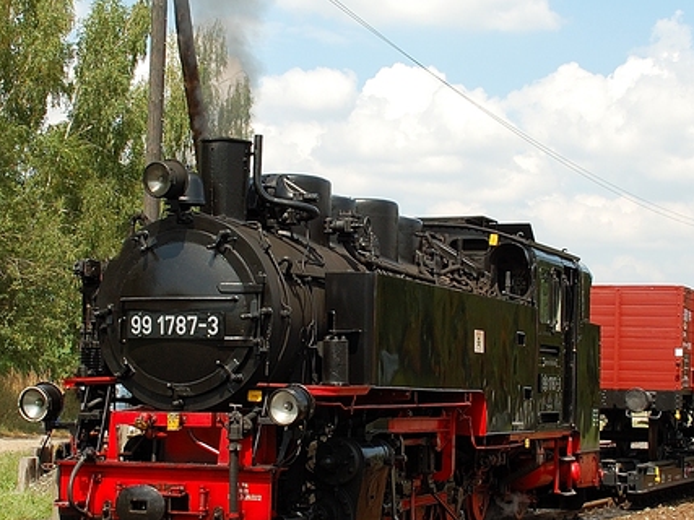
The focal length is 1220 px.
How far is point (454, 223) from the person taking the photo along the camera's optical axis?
12369mm

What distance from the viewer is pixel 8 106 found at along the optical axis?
2998cm

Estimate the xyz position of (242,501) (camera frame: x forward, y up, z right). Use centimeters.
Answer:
(837, -164, -70)

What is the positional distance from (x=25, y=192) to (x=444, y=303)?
68.3 ft

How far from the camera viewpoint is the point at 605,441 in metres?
17.3

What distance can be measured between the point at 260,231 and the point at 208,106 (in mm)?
3915

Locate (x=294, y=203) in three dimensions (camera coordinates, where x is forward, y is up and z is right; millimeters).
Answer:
(9506, 433, -399)

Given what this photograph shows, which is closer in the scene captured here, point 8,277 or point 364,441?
point 364,441

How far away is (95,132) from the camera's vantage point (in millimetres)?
30528

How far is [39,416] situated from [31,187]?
68.6 ft

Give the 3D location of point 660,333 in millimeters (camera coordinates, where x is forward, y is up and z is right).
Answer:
(16896, -1034, 4382)

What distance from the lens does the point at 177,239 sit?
904 cm

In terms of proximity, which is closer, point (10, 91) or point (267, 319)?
point (267, 319)

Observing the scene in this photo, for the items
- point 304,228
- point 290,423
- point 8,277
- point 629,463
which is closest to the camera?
point 290,423

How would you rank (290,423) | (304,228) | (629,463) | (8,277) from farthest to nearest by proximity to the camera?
1. (8,277)
2. (629,463)
3. (304,228)
4. (290,423)

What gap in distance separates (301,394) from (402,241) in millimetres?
2771

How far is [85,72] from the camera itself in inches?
1200

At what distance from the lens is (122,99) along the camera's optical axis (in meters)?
30.5

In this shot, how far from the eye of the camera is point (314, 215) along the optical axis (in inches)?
381

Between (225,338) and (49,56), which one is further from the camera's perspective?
(49,56)

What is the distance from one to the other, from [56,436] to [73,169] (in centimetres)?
707

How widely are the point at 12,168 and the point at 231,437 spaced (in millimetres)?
22723

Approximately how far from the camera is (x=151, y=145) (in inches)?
502
